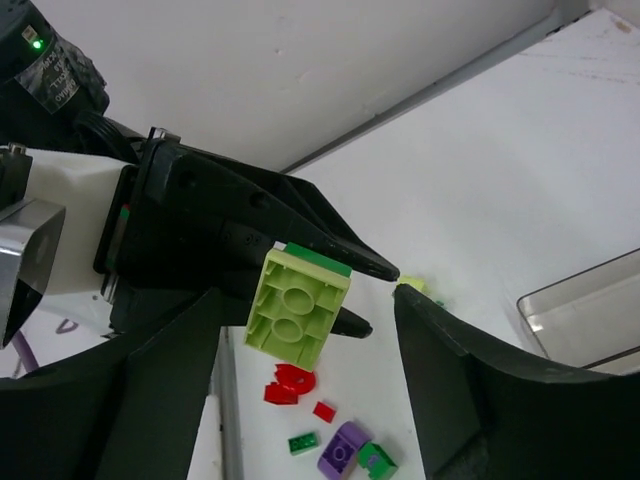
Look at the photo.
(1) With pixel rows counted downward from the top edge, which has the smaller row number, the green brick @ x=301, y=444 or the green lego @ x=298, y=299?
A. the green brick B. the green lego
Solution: B.
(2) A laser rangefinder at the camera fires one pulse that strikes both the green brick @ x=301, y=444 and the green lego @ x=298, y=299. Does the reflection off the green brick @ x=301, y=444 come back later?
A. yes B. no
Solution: A.
